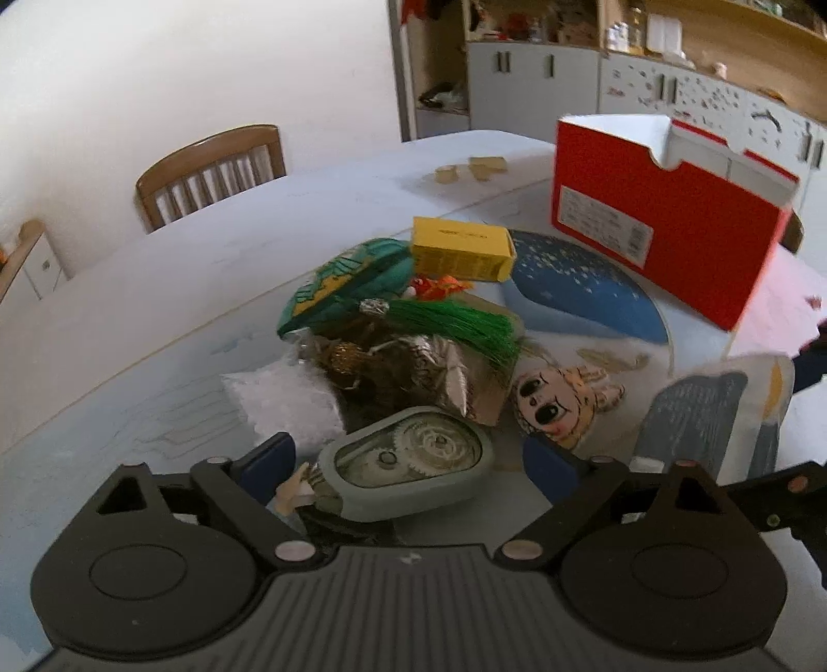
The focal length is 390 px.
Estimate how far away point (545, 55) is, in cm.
170.3
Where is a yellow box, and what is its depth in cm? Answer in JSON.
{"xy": [459, 248], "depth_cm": 26.7}
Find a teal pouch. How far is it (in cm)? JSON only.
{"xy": [351, 273], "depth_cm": 18.8}
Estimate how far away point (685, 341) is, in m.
0.233
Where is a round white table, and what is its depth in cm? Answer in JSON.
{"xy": [154, 289], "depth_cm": 34.6}
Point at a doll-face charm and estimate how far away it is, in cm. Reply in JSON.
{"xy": [559, 400], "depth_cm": 17.1}
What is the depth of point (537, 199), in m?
0.414
